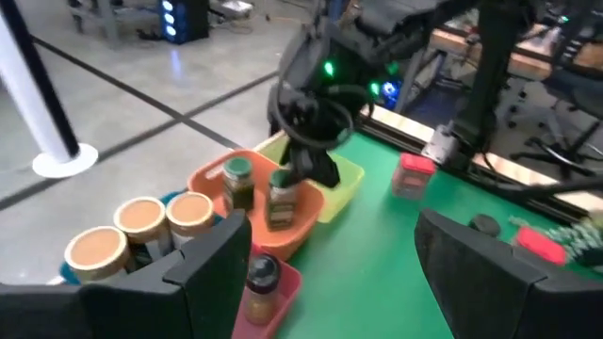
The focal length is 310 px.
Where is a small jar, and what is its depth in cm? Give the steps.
Location: (239, 185)
Edges: (224, 184), (254, 183)
Apparent span = sqrt((254 - 224)**2 + (184 - 183)**2) = 30 px
Actual span ~ 4.7 cm
Distance from the camera = focal length * actual span / apparent span = 310 * 4.7 / 30 = 48.6 cm
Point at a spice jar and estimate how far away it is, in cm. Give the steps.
Location: (189, 211)
Edges: (169, 223), (212, 213)
Apparent span = sqrt((212 - 169)**2 + (223 - 213)**2) = 44 px
Actual span ~ 5.4 cm
Distance from the camera = focal length * actual span / apparent span = 310 * 5.4 / 44 = 38.0 cm
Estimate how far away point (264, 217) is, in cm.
54.7
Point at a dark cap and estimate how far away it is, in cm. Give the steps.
Location: (262, 274)
Edges: (260, 293), (268, 254)
Apparent span = sqrt((268 - 260)**2 + (293 - 254)**2) = 40 px
Actual span ~ 4.5 cm
Distance from the camera = focal length * actual span / apparent span = 310 * 4.5 / 40 = 34.9 cm
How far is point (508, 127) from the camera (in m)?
2.739
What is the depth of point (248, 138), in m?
2.086
